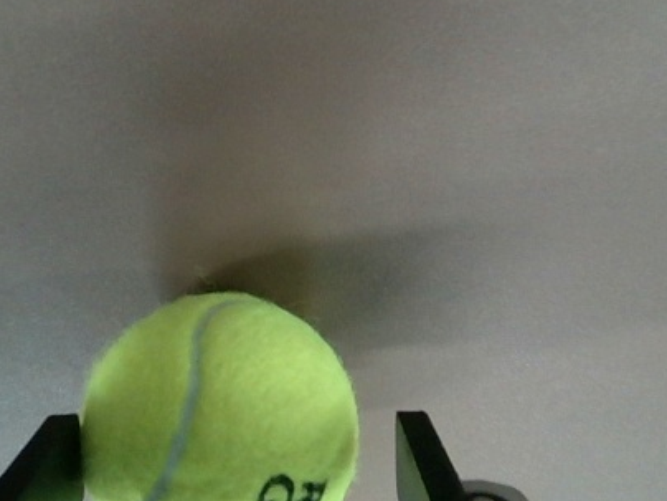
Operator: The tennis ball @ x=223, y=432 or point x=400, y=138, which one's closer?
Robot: The tennis ball @ x=223, y=432
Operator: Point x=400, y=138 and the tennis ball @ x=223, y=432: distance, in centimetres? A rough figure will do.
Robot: About 7 centimeters
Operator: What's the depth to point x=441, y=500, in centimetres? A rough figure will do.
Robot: About 12 centimeters
